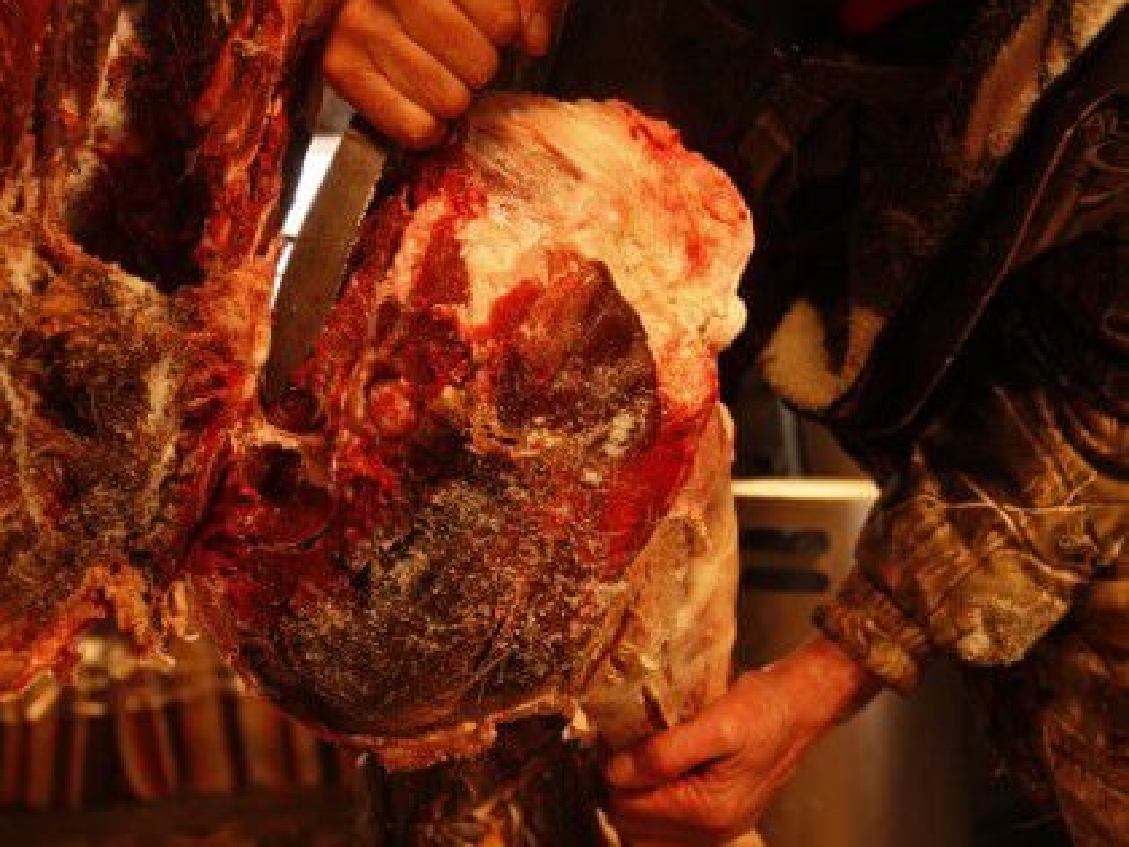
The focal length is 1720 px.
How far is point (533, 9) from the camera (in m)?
0.940
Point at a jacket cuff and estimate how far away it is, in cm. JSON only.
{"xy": [874, 633], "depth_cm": 123.8}
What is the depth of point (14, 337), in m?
0.842
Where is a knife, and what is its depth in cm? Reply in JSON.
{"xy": [323, 254], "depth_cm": 91.9}
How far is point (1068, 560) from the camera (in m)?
1.200
